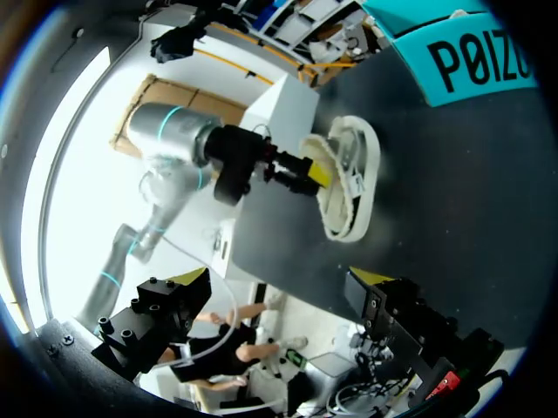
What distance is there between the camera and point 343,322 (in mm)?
883

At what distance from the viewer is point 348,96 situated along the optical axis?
0.423m

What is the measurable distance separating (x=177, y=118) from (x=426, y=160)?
1.346ft

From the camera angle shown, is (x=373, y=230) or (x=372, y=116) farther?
(x=372, y=116)

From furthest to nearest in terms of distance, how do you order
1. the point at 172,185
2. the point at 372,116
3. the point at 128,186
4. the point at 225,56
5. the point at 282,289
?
the point at 225,56 → the point at 128,186 → the point at 282,289 → the point at 372,116 → the point at 172,185

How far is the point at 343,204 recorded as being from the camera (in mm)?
321

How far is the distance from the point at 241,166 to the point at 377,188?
0.238 meters

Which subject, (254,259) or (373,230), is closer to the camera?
(373,230)

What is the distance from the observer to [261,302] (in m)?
1.740

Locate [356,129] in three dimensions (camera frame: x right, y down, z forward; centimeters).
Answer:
(14.6, -14.7, 30.7)

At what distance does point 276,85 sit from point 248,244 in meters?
0.590

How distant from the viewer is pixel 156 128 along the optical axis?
240 millimetres

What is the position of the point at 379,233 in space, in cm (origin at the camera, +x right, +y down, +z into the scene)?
(16.8, 4.5, 27.4)

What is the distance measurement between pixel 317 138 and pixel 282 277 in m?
0.350

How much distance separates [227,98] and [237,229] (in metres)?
1.407

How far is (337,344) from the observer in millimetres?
846

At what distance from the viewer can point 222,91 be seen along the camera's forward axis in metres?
1.637

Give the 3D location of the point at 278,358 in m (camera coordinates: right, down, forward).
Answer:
(-0.004, 1.403, 1.283)

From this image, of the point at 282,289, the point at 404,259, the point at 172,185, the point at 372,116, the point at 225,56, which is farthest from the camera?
the point at 225,56

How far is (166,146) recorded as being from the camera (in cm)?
25.2

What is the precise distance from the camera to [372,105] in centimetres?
34.3

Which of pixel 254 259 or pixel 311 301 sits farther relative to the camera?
pixel 254 259

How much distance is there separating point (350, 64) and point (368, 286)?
225.5 cm
